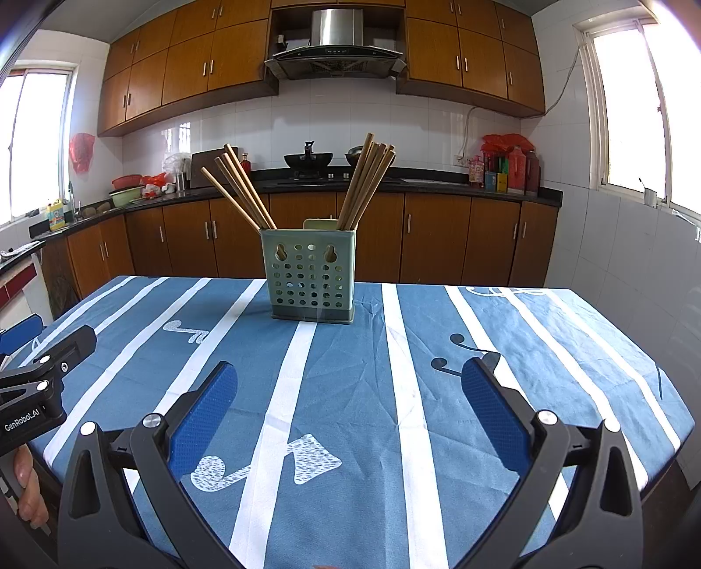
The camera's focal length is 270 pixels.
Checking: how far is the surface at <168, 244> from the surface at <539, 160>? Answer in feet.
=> 9.0 feet
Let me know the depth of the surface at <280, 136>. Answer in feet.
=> 5.7 feet
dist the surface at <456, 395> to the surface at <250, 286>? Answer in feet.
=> 1.4 feet
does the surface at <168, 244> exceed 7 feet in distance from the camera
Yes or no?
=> No
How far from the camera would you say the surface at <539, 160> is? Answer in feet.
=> 5.1 feet
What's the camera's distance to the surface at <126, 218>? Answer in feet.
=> 4.5 feet
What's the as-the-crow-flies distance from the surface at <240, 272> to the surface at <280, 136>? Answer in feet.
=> 3.4 feet
